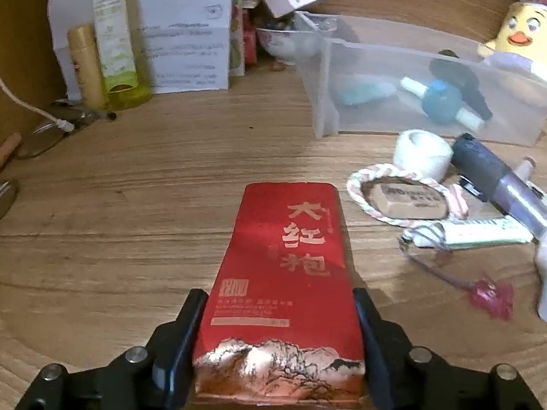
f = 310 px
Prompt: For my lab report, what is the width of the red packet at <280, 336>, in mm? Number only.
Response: 52

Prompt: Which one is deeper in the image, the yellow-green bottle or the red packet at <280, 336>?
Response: yellow-green bottle

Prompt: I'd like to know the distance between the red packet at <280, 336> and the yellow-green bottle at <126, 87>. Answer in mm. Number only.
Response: 298

